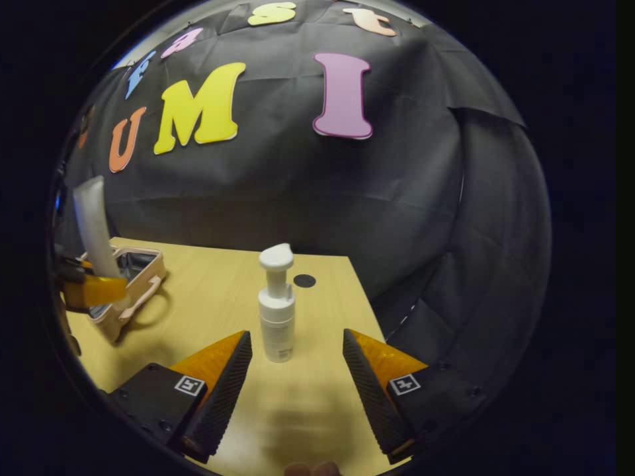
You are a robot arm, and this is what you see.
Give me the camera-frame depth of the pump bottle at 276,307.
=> About 221 millimetres.
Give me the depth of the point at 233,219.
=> About 659 millimetres.
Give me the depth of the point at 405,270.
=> About 766 millimetres.
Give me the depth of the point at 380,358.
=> About 97 millimetres.
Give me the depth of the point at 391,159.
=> About 611 millimetres.
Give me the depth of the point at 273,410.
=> About 200 millimetres.
